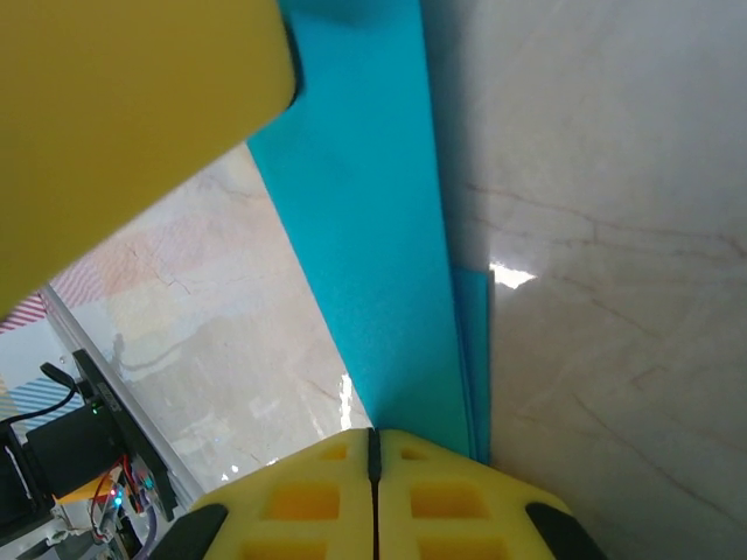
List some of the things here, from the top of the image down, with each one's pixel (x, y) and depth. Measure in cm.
1. yellow plastic object: [106, 107], 3.4 cm
2. teal cloth: [348, 170], 7.1 cm

